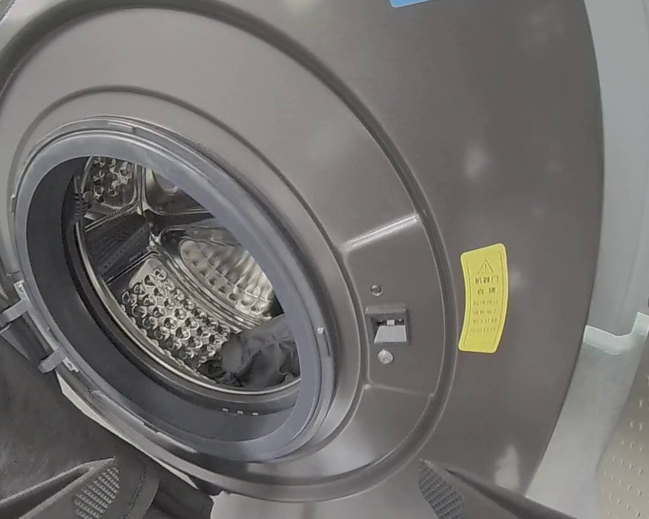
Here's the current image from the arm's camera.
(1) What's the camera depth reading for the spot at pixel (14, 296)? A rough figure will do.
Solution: 0.28m
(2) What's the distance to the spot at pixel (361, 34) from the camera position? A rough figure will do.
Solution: 0.11m
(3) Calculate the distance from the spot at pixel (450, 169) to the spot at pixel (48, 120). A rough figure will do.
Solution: 0.24m
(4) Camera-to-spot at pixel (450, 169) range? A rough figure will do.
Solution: 0.13m
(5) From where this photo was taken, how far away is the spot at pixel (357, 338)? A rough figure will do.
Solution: 0.18m
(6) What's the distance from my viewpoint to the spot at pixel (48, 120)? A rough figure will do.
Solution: 0.17m
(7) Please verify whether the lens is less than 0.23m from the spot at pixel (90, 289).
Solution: No
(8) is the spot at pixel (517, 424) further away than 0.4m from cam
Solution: No
